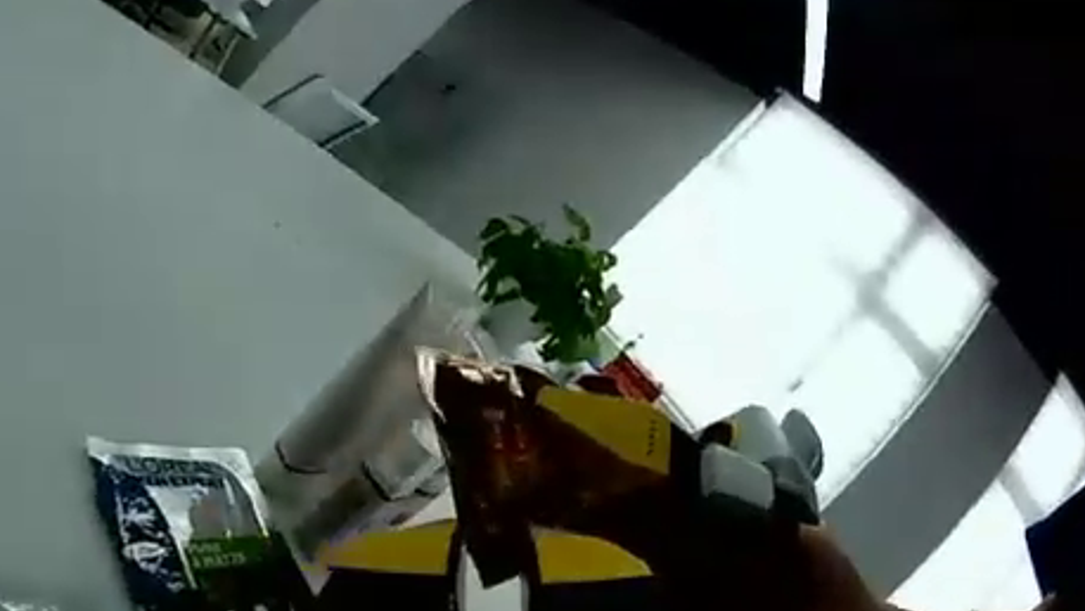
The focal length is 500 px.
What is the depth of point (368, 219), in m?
1.062
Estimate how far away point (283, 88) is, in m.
2.567
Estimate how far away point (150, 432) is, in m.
0.247
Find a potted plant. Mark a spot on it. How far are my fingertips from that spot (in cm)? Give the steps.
Where the fingertips would meet: pixel (482, 496), depth ≈ 12.4 cm
Potted plant: pixel (557, 275), depth ≈ 108.0 cm
Ahead = object depth - fingertip depth = 108.0 - 12.4 = 95.6 cm
Right of the fingertips ≈ 14.5 cm
Down from the fingertips ≈ -11.0 cm
Distance = √(ahead² + right² + down²) = √(95.6² + 14.5² + (-11.0)²) = 97.3 cm
